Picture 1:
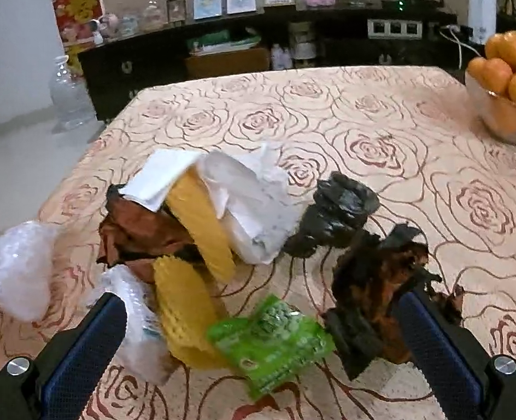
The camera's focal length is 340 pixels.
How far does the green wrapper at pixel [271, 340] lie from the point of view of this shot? 0.179 metres
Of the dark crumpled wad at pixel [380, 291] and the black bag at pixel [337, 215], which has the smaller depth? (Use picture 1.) the dark crumpled wad
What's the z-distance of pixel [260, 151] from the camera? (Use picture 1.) 0.386 metres
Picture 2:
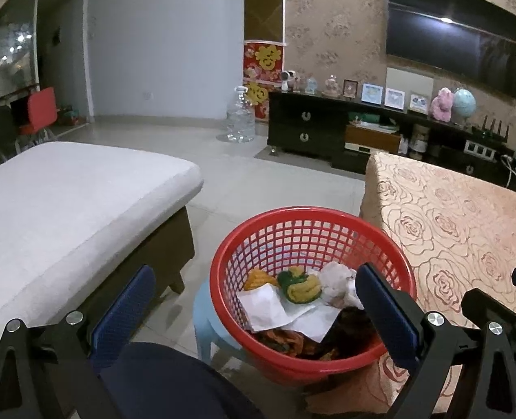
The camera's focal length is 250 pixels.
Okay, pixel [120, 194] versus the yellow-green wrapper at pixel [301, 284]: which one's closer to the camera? the yellow-green wrapper at pixel [301, 284]
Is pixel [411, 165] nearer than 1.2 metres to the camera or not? yes
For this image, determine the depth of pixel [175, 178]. 0.497 metres
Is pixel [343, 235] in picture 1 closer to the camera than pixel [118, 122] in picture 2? yes
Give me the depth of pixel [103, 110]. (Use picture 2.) 2.652 metres
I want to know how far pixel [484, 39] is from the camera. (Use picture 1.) 1.052 metres
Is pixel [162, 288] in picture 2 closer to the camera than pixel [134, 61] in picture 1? yes
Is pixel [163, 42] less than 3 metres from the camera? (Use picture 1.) yes
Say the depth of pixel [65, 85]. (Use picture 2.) 2.631 metres
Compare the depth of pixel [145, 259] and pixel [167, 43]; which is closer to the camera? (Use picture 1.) pixel [145, 259]
